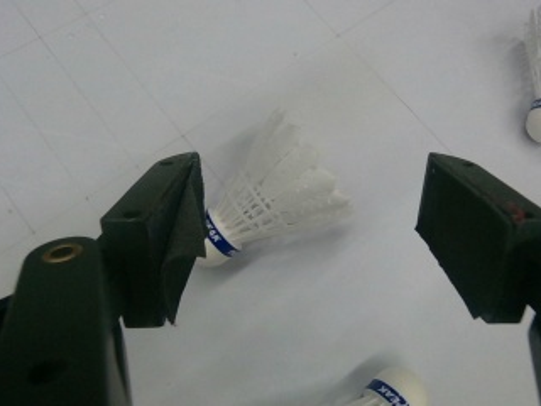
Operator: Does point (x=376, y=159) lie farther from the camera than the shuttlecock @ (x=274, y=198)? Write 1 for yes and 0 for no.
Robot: 1
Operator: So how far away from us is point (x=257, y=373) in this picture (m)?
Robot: 0.179 metres
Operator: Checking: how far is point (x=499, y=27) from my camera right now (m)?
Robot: 0.248 metres
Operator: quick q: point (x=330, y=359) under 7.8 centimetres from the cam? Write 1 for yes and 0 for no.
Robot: 0
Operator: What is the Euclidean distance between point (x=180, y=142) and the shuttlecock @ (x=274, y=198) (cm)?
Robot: 8.2 centimetres
